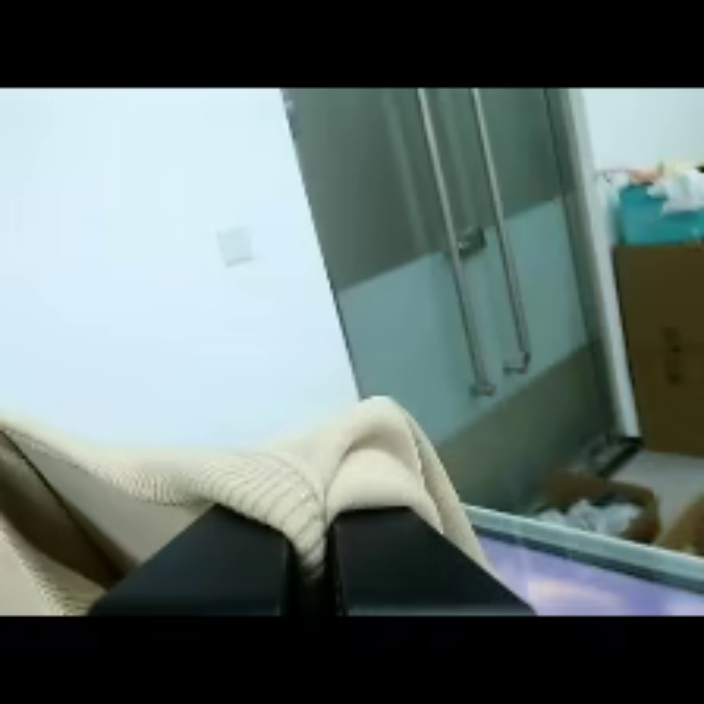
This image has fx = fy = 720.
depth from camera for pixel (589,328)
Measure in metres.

2.166 metres.

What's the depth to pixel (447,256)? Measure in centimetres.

177.2 centimetres.

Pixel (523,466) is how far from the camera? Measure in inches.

80.7 inches.

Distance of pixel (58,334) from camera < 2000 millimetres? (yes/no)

Yes.

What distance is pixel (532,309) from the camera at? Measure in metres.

2.009 metres.

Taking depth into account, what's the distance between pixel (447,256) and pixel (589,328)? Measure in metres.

0.656 metres.

